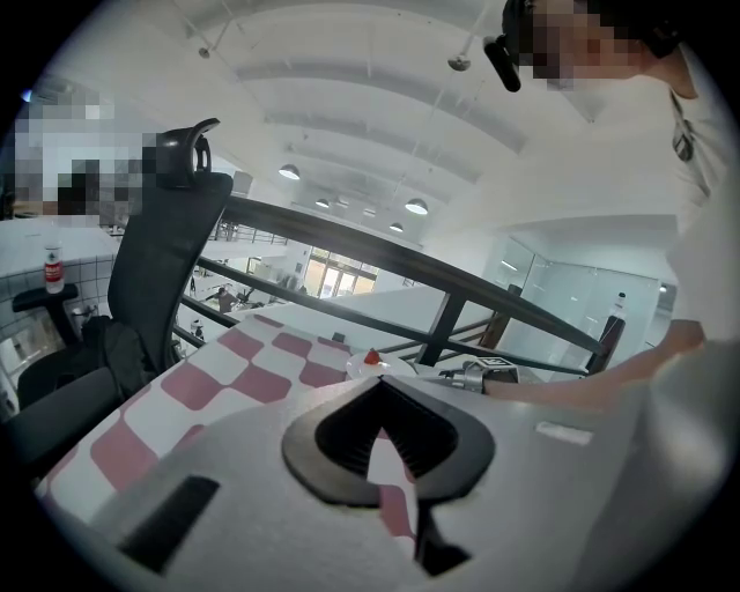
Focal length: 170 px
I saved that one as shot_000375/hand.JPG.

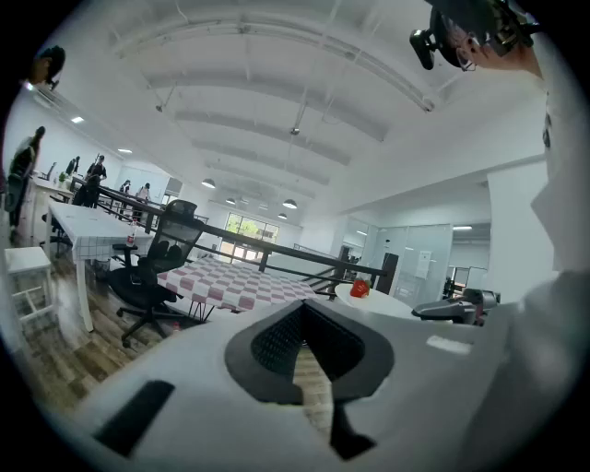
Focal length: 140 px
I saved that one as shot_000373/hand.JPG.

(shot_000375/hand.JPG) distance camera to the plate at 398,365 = 0.4 meters
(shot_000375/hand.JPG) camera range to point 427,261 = 0.5 meters
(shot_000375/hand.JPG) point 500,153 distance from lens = 2.4 meters
